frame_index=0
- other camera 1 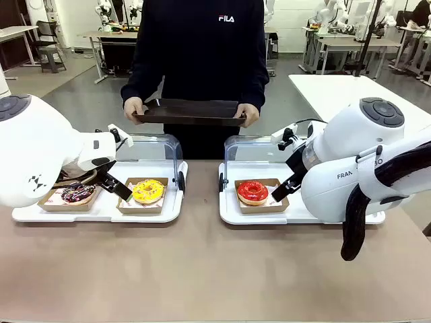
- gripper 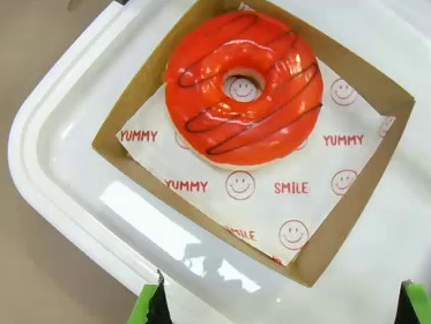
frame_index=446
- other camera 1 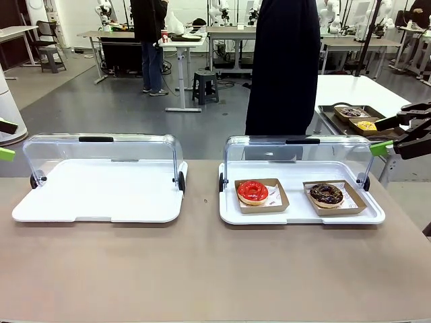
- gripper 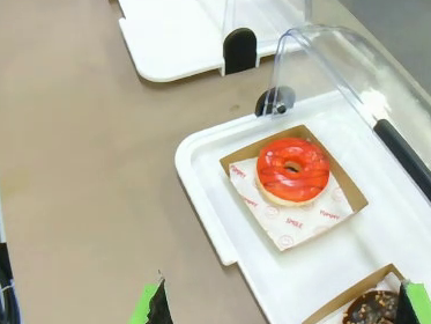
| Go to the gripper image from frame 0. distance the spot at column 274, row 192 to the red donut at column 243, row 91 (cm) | 6.2 |
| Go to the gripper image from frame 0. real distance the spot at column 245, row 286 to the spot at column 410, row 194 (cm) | 12.0 |
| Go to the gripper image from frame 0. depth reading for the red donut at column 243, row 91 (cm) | 23.6 |
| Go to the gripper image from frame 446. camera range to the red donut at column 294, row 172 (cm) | 49.8 |
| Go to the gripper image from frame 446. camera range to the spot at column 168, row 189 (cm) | 52.5 |
